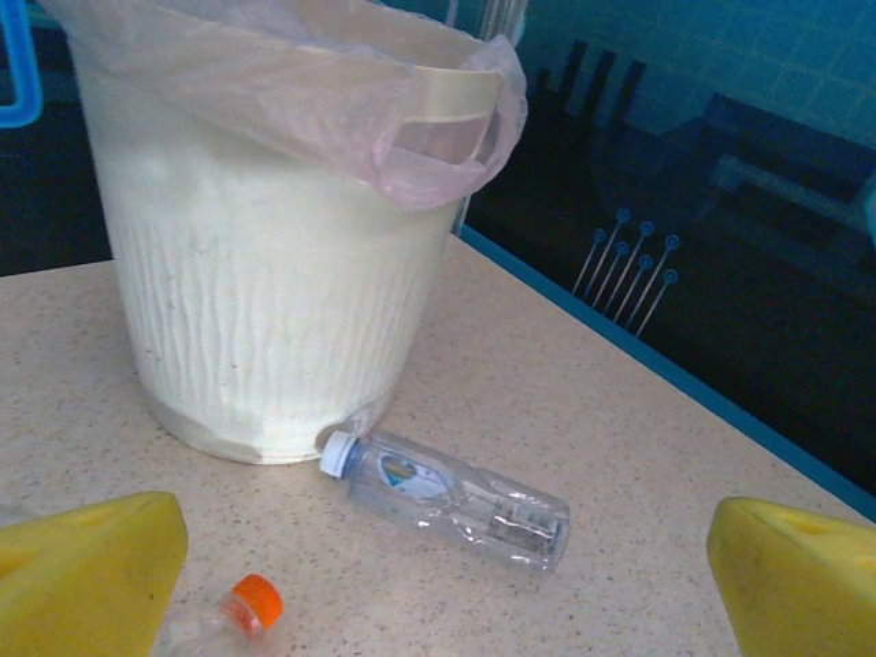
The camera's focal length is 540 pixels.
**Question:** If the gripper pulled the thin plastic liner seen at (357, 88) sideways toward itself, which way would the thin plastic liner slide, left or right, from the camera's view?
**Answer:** right

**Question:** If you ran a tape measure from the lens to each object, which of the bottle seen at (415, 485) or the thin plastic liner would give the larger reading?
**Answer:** the bottle

